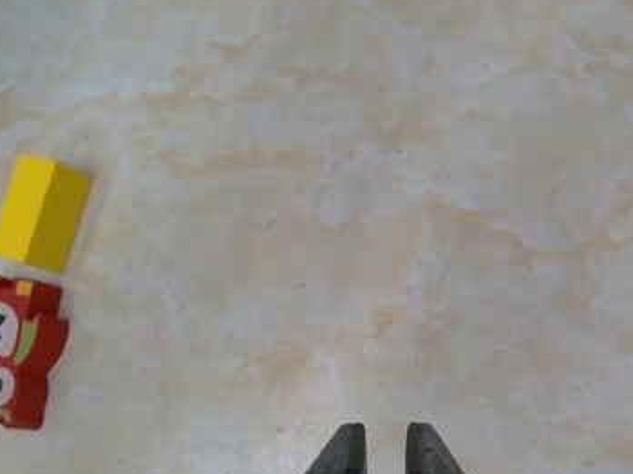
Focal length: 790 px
1. If you measured the yellow block at pixel (47, 192) with a tape, what would you get along its longest side in cm? Leave out the unit.
4.8
2. What's the z-distance of the yellow block at pixel (47, 192) from the camera in cm? Leave out the unit.
36.4
